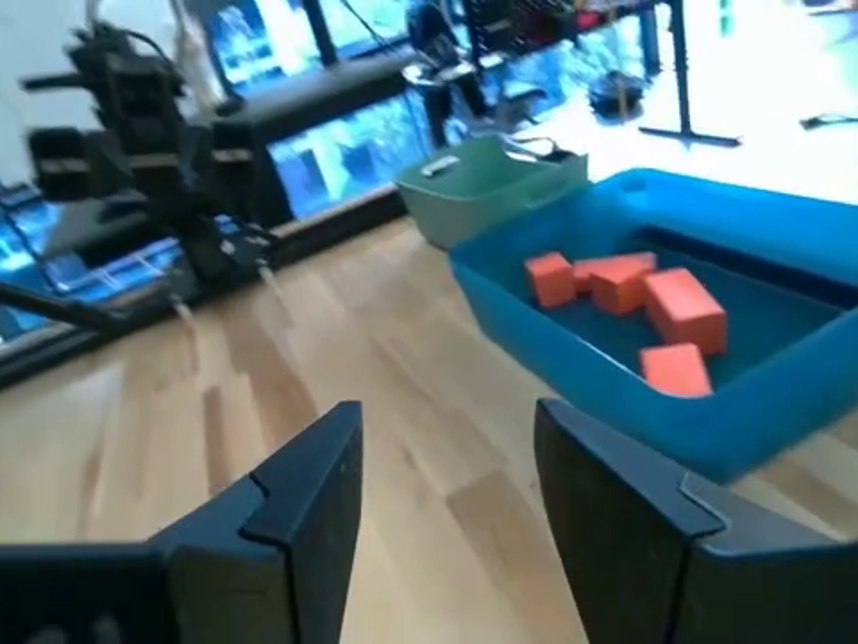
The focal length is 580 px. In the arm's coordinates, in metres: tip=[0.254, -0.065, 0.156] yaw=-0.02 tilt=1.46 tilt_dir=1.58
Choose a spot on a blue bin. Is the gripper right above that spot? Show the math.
Blue bin: pixel (832, 276)
Spot straight below the gripper: below the picture
Offset right in the picture ≈ 0.225 m
Offset up in the picture ≈ 0.244 m
Picture right, in the arm's axes = (cos(yaw), sin(yaw)) = (cos(-0.02), sin(-0.02)) = (1.000, -0.020)
Picture up, in the arm's axes = (-sin(yaw), cos(yaw)) = (0.020, 1.000)
Move = offset right × picture right + offset up × picture up = 0.225 × (1.000, -0.020) + 0.244 × (0.020, 1.000) = (0.230, 0.239) m
Target = tip + move = (0.254, -0.065) + (0.230, 0.239) = (0.484, 0.174) m
Distance to move = √(0.230² + 0.239²) = 0.332 m
Lined up (within 0.02 m)? 0.332 ≥ 0.02, so no
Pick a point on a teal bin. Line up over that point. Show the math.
Teal bin: pixel (447, 204)
Spot straight below the gripper: below the picture
Offset right in the picture ≈ 0.006 m
Offset up in the picture ≈ 0.425 m
Picture right, in the arm's axes = (cos(yaw), sin(yaw)) = (cos(-0.02), sin(-0.02)) = (1.000, -0.020)
Picture up, in the arm's axes = (-sin(yaw), cos(yaw)) = (0.020, 1.000)
Move = offset right × picture right + offset up × picture up = 0.006 × (1.000, -0.020) + 0.425 × (0.020, 1.000) = (0.015, 0.425) m
Target = tip + move = (0.254, -0.065) + (0.015, 0.425) = (0.269, 0.360) m
Distance to move = √(0.015² + 0.425²) = 0.425 m
Lined up before moving (within 0.02 m)? 0.425 ≥ 0.02, so no
